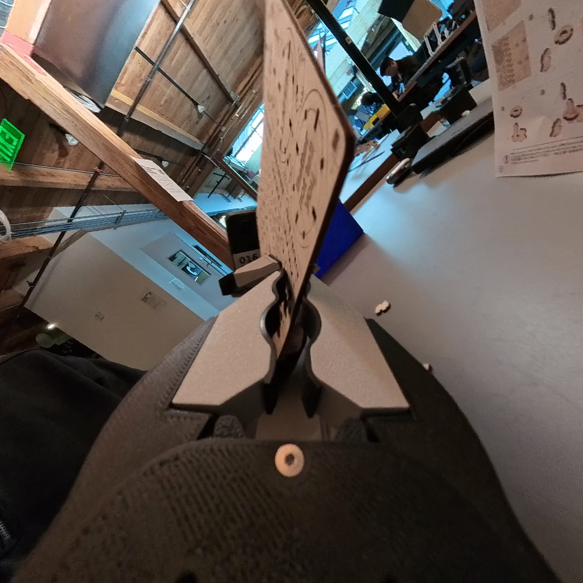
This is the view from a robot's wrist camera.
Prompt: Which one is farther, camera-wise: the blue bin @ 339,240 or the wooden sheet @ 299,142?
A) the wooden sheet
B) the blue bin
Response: B)

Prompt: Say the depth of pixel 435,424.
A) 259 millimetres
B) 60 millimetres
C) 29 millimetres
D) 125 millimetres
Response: B)

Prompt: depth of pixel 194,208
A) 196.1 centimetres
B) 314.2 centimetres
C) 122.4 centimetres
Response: A)

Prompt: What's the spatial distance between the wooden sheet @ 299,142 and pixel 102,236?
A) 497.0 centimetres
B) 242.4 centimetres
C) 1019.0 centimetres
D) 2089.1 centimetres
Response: A)

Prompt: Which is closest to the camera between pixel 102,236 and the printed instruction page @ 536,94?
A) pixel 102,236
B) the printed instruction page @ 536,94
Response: B)

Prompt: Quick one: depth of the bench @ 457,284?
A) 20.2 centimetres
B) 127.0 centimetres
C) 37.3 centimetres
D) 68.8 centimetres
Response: A)

